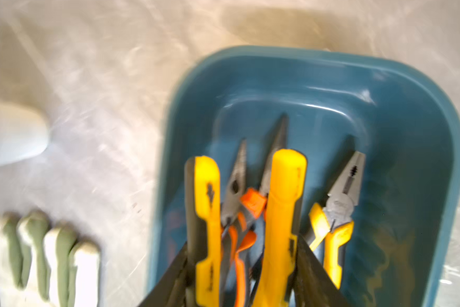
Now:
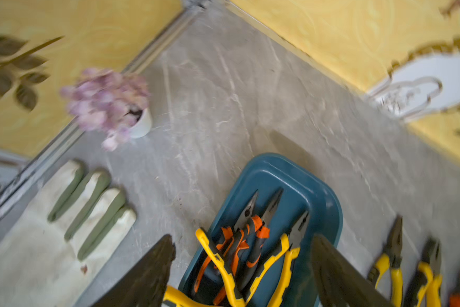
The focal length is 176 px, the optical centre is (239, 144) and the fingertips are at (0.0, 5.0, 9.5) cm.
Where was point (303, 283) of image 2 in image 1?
[375, 275]
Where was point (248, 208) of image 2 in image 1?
[236, 178]
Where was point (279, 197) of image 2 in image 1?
[285, 134]
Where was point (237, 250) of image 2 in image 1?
[236, 255]
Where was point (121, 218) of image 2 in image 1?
[75, 261]
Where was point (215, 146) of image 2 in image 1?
[141, 101]
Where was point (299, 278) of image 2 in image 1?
[363, 272]
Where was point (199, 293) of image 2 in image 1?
out of view
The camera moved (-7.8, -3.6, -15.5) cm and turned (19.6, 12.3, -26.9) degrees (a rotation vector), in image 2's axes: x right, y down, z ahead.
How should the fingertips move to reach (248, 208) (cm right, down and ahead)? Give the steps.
Same point in image 1: (236, 178)
Lens distortion: small
Without the rotation = (236, 178) rotated by (-19.6, -12.3, 26.9) degrees = (162, 232)
Parallax in x = 162 - 248 = -86 px
Pixels from centre = 162 - 239 = -77 px
Depth = (focal length * move right - pixels from centre * move ahead) / parallax = (176 * (-7.8) - (-77) * (-15.5)) / (-86) = (-1372.8 - 1193.5) / (-86) = -2566.3 / (-86) = 29.8 cm
Right of the camera ~ 1.5 cm
Down from the camera ~ 10.1 cm
From the fingertips = (right, down, depth) - fingertips = (1.5, 10.1, 29.8) - (0.0, 5.0, 9.5) = (1.5, 5.1, 20.3) cm
Between the fingers? no
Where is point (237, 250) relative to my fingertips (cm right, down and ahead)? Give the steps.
Same point in image 1: (236, 255)
Lens distortion: small
Without the rotation = (236, 255) rotated by (-19.6, -12.3, 26.9) degrees = (98, 347)
Parallax in x = 98 - 237 = -139 px
Pixels from centre = 98 - 239 = -141 px
Depth = (focal length * move right - pixels from centre * move ahead) / parallax = (176 * (-7.8) - (-141) * (-15.5)) / (-139) = (-1372.8 - 2185.5) / (-139) = -3558.3 / (-139) = 25.6 cm
Right of the camera ~ -0.3 cm
Down from the camera ~ 14.4 cm
From the fingertips = (right, down, depth) - fingertips = (-0.3, 14.4, 25.6) - (0.0, 5.0, 9.5) = (-0.3, 9.4, 16.1) cm
Between the fingers? no
